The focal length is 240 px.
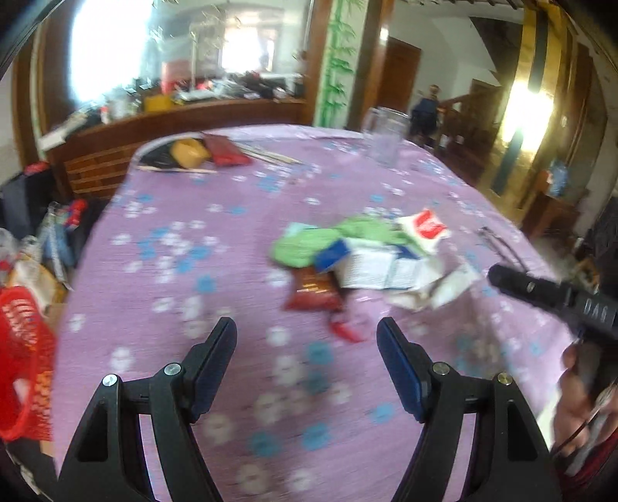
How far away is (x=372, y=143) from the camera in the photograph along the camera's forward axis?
0.55 m

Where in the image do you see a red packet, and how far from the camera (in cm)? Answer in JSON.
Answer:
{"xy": [228, 153], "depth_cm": 44.6}

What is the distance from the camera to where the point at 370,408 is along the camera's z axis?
0.551ft

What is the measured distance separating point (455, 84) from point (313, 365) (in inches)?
236.20

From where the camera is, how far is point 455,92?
345.1cm

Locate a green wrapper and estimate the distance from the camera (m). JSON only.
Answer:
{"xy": [309, 247], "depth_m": 0.232}

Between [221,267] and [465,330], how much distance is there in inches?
11.84

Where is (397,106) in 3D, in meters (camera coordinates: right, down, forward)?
(1.831, -3.091, 3.855)

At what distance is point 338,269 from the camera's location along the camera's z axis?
0.21 metres

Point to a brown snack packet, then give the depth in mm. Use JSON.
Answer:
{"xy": [315, 292], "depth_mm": 211}

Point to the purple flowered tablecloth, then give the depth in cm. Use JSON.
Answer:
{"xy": [216, 247], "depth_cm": 28.0}

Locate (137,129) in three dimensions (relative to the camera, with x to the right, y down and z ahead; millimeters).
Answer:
(-618, -469, 603)

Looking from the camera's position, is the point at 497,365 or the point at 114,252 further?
the point at 114,252

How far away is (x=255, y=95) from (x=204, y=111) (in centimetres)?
19.0

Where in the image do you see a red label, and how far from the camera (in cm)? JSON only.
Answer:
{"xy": [425, 228], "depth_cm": 30.8}

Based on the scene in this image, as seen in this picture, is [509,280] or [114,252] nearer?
[509,280]

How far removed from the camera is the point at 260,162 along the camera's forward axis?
473 mm

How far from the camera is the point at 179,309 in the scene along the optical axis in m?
0.21

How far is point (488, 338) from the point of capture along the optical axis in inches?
8.82

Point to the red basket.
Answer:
[19, 348]

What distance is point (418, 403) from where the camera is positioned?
0.06 metres

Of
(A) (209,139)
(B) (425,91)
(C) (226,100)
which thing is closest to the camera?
(A) (209,139)

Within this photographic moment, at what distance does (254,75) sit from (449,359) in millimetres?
1026
